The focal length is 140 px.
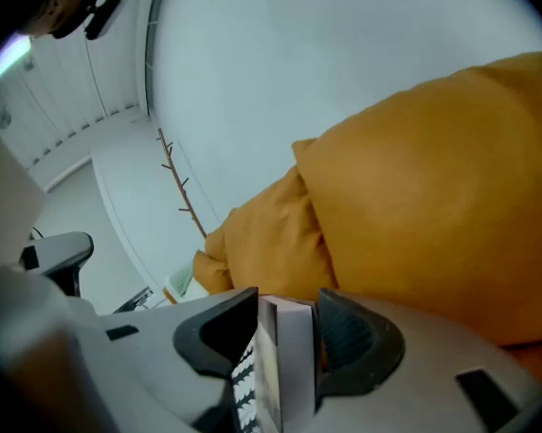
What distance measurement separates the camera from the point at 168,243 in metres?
1.59

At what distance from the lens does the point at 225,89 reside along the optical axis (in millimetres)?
446

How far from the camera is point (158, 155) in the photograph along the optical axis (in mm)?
1518

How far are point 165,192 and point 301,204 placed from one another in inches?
77.58

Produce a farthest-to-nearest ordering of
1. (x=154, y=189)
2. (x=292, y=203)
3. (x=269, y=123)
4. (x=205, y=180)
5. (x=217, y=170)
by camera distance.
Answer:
1. (x=154, y=189)
2. (x=205, y=180)
3. (x=217, y=170)
4. (x=269, y=123)
5. (x=292, y=203)

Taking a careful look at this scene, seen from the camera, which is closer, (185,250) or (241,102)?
(241,102)

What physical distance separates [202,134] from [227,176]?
0.32 meters

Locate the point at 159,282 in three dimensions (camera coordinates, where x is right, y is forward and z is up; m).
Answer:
(-1.417, 1.493, -0.826)

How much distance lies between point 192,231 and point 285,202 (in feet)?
6.14

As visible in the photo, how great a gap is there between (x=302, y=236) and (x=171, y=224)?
1932mm

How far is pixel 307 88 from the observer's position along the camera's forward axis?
0.27 metres

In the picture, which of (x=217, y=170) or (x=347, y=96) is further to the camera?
(x=217, y=170)

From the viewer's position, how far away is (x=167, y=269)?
156.5 cm

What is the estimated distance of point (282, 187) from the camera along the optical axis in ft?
0.75

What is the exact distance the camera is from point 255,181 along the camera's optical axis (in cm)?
60.1

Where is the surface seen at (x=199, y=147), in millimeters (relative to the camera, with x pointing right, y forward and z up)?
(-480, 856, 454)

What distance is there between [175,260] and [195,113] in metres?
1.67

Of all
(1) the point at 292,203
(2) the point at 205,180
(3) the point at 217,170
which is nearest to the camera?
(1) the point at 292,203

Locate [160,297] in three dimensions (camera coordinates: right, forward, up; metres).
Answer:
(-1.427, 1.468, -1.016)

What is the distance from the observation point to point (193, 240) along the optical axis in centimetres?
176.6

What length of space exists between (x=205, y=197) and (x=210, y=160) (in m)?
0.52

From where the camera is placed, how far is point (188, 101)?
68.8cm

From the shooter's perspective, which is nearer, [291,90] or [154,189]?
[291,90]
